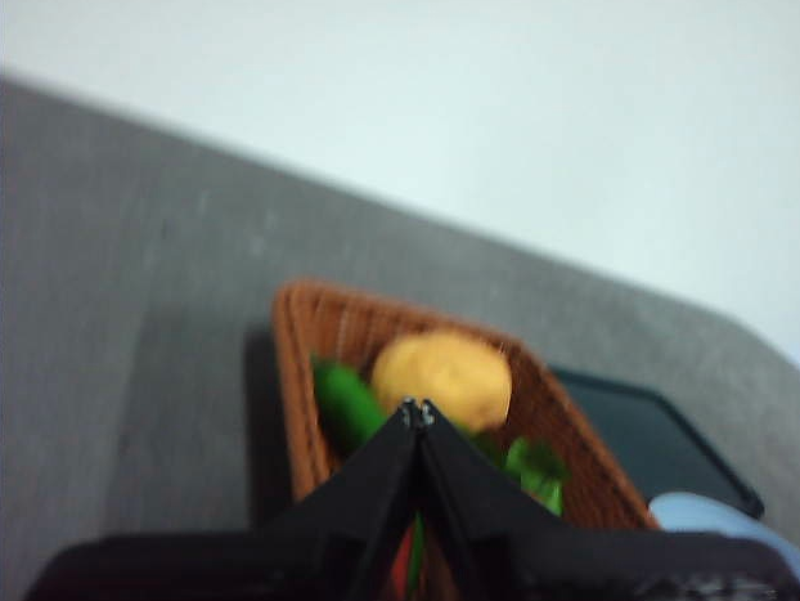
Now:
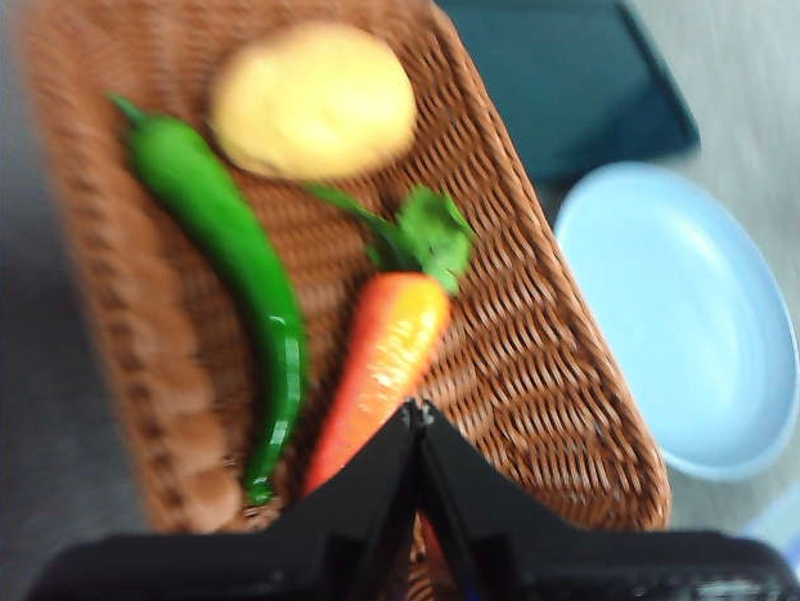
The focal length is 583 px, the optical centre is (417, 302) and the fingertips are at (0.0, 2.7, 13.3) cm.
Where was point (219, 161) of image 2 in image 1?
[371, 397]
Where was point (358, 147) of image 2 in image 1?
[470, 399]
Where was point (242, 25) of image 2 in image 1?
[397, 329]
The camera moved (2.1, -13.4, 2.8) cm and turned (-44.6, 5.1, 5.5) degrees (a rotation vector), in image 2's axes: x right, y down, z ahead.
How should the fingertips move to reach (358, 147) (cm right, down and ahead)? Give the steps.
Match in image 1: (470, 399)
Lens distortion: small
With the camera's turn undone = (470, 399) rotated by (44.6, -5.1, -5.5) degrees = (405, -112)
Disparity in y = -112 - 147 = -259 px
Pixels from centre = -112 - 302 = -414 px
Depth = (focal length · move down - pixels from centre · move ahead) / disparity = (583 · (-13.4) - (-414) · 2.8) / (-259) = (-7812.2 - (-1159.2)) / (-259) = -6653 / (-259) = 25.7 cm
Right of the camera = (x - centre x) · depth / focal length = (358 - 417) · 25.7 / 583 = -2.6 cm
Down from the camera = (y - centre y) · depth / focal length = (147 - 302) · 25.7 / 583 = -6.8 cm
From the fingertips = (right, down, depth) - fingertips = (-2.6, -6.8, 25.7) - (0.0, 2.7, 13.3) = (-2.6, -9.5, 12.4) cm
Between the fingers? no
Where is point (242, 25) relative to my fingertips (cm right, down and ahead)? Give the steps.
Match in image 1: (397, 329)
Lens distortion: small
With the camera's turn undone = (397, 329) rotated by (44.6, -5.1, -5.5) degrees = (301, -217)
Disparity in y = -217 - 25 = -242 px
Pixels from centre = -217 - 302 = -519 px
Depth = (focal length · move down - pixels from centre · move ahead) / disparity = (583 · (-13.4) - (-519) · 2.8) / (-242) = (-7812.2 - (-1453.2)) / (-242) = -6359 / (-242) = 26.3 cm
Right of the camera = (x - centre x) · depth / focal length = (242 - 417) · 26.3 / 583 = -7.9 cm
Down from the camera = (y - centre y) · depth / focal length = (25 - 302) · 26.3 / 583 = -12.5 cm
From the fingertips = (right, down, depth) - fingertips = (-7.9, -12.5, 26.3) - (0.0, 2.7, 13.3) = (-7.9, -15.2, 13.0) cm
Between the fingers? no
